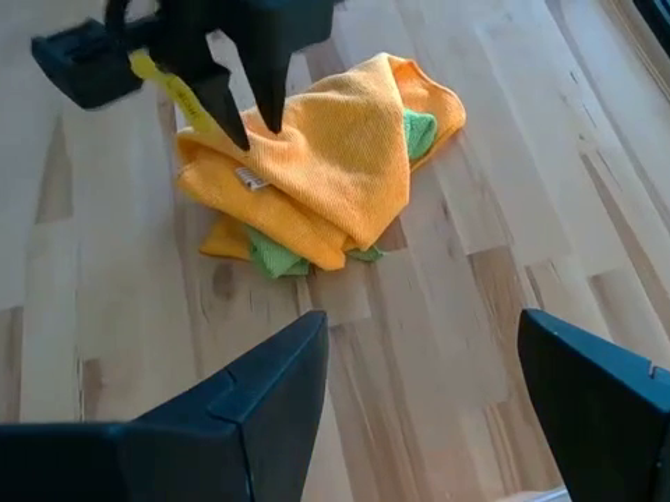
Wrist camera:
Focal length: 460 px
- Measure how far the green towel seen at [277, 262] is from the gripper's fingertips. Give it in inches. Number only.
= 9.6
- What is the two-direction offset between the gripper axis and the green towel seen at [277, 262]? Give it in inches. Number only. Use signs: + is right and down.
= -3.6, 2.7
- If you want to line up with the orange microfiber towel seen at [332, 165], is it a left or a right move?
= left
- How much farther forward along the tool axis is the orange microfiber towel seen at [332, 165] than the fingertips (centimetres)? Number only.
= 25.8
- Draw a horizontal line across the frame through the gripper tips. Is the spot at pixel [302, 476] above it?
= no
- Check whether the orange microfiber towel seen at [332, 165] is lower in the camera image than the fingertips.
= no
